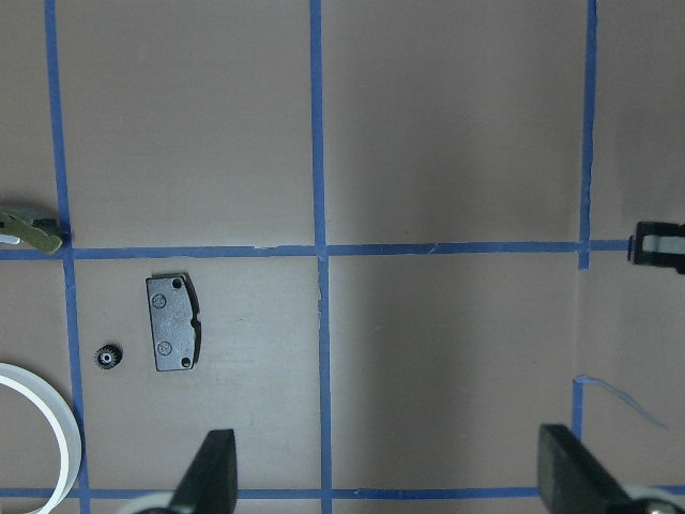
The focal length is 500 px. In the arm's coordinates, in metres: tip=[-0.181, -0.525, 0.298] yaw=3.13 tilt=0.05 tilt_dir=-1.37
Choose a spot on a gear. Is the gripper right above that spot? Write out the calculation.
Gear: pixel (108, 356)
Spot straight below the gripper: (365, 300)
Gap right in the image ≈ -0.242 m
Gap up in the image ≈ -0.048 m
Image right, in the arm's axes = (cos(yaw), sin(yaw)) = (cos(3.13), sin(3.13)) = (-1.000, 0.012)
Image up, in the arm's axes = (-sin(yaw), cos(yaw)) = (-0.012, -1.000)
Move = gap right · image right + gap up · image up = -0.242 · (-1.000, 0.012) + (-0.048) · (-0.012, -1.000) = (0.243, 0.045) m
Goal = tip + move = (-0.181, -0.525) + (0.243, 0.045) = (0.062, -0.480) m
Length of the move = √(0.243² + 0.045²) = 0.247 m
Lined up (within 0.02 m)? 0.247 ≥ 0.02, so no
